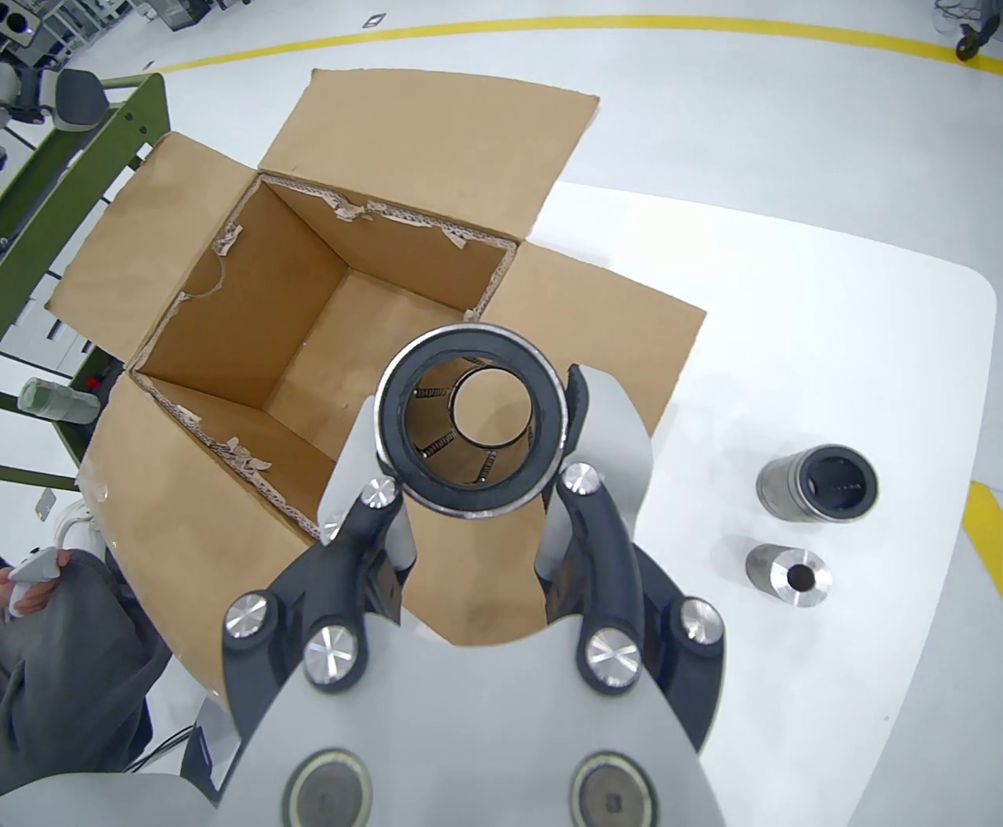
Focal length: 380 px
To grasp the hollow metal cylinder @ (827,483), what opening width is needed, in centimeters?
Just about 4.9 cm.
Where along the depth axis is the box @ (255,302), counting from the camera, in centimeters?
I'd say 40.5 cm.
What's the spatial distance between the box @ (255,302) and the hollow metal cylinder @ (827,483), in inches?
About 21.7 in, straight-line.
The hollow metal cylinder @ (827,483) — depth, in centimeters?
Close to 25.6 cm.
